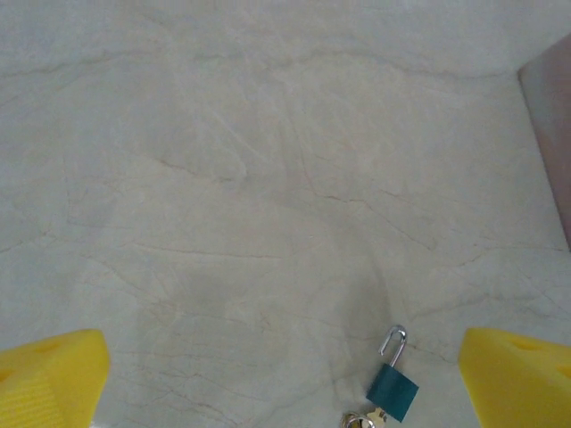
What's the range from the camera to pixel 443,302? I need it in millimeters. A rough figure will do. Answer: 241
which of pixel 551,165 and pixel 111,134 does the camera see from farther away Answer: pixel 551,165
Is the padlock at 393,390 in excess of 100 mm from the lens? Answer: Yes
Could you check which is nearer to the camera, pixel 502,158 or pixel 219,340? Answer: pixel 219,340
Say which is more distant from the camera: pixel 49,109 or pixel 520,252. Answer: pixel 520,252
